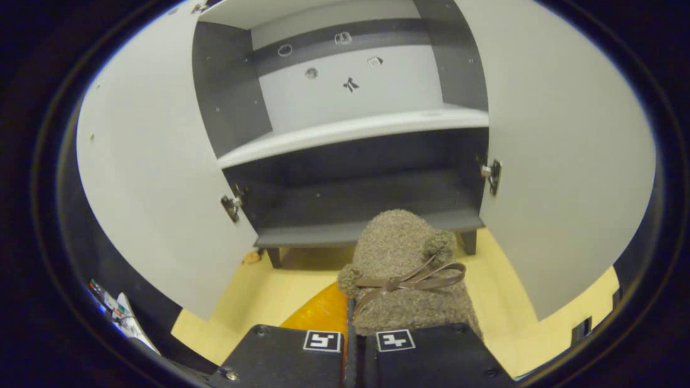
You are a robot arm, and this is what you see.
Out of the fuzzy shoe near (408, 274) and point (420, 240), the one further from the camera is point (420, 240).
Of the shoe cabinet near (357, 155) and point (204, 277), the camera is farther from the shoe cabinet near (357, 155).
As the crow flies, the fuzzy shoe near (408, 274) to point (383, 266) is 18 millimetres.
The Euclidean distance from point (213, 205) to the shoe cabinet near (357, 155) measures 391 millimetres.
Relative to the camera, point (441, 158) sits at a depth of 507 millimetres.
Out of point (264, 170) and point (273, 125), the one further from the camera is point (273, 125).
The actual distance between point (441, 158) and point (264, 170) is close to 468 millimetres.
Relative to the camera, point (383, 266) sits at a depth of 110 millimetres.
